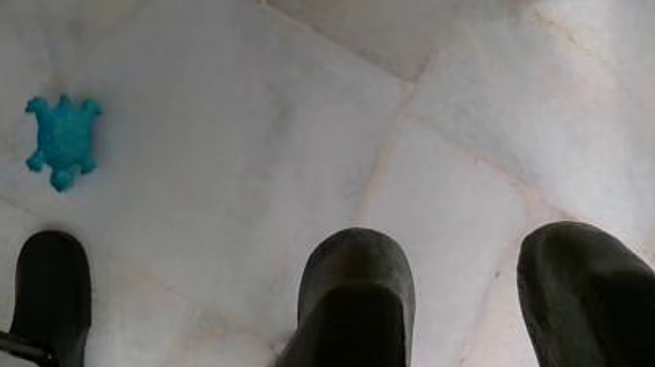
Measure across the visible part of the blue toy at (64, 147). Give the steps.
Real size: about 9.2 cm
Opposite edges: (63, 94), (66, 190)
Size in the image = sqrt((66 - 63)^2 + (190 - 94)^2) = 96 px
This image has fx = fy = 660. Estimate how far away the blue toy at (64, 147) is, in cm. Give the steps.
Depth = focal length * real size / size in the image = 660 * 9.2 / 96 = 63.2 cm
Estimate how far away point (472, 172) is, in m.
0.639
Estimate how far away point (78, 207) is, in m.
0.644
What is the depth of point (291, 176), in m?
0.640
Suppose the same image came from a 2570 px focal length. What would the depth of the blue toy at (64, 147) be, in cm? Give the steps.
Depth = focal length * real size / size in the image = 2570 * 9.2 / 96 = 246.3 cm
